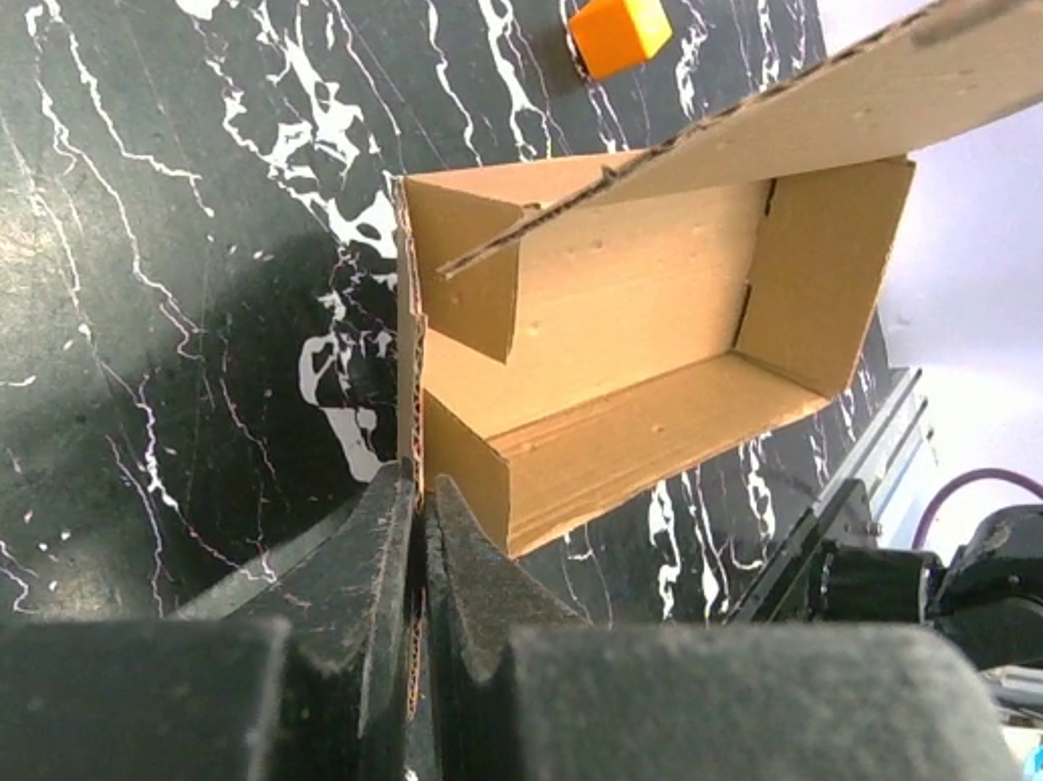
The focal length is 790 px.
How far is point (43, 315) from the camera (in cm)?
18.0
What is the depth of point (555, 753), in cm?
3.0
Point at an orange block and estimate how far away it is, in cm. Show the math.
Position in the image: (618, 29)
Opposite edges: (578, 46), (663, 9)
Size in the image = sqrt((663 - 578)^2 + (46 - 9)^2) = 93 px
True size ≈ 3.8 cm
Depth = focal length * true size / size in the image = 790 * 3.8 / 93 = 32.3 cm
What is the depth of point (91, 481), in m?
0.185
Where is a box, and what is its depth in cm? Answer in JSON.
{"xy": [624, 315], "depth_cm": 26.6}
